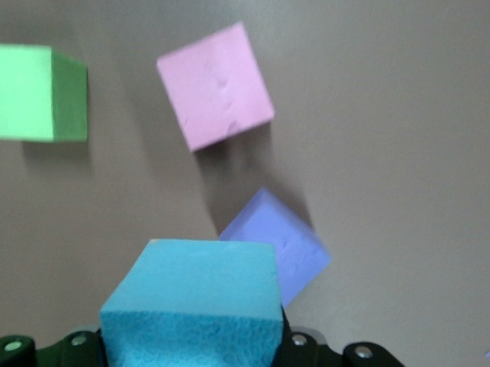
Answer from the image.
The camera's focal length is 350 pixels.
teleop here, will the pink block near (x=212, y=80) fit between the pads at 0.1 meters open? Yes.
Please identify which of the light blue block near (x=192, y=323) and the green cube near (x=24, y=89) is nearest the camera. The light blue block.
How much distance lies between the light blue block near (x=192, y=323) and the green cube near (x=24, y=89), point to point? 0.204 meters.
